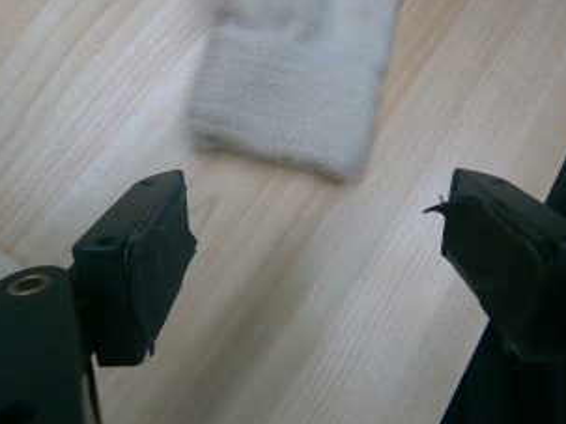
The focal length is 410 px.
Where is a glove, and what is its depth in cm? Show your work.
Location: (288, 107)
Endpoints: (207, 50), (381, 83)
Size in pixels = √((381 - 207)² + (83 - 50)²) = 177 px
Actual size ≈ 8.1 cm
Depth = focal length · actual size / size in pixels = 410 · 8.1 / 177 = 18.8 cm
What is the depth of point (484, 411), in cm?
19.7
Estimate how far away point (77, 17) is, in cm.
18.0
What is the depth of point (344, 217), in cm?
17.5
